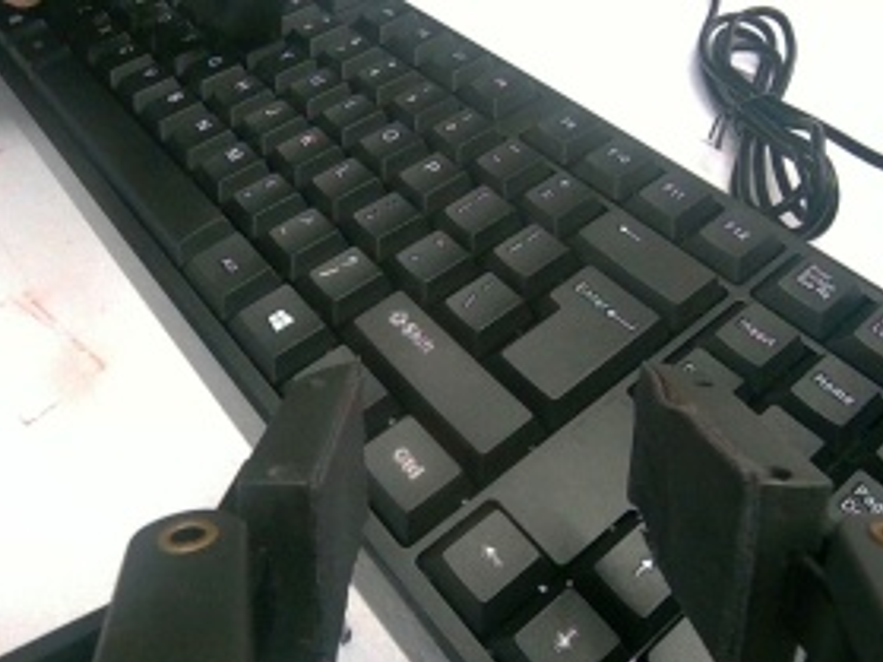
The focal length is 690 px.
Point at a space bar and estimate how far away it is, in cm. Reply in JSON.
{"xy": [166, 201], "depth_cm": 18.5}
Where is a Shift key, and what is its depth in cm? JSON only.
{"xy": [479, 419], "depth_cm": 14.0}
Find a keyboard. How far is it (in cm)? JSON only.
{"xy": [371, 201], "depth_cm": 18.3}
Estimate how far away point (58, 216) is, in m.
0.21
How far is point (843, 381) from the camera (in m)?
0.14
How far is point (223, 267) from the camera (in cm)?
16.9
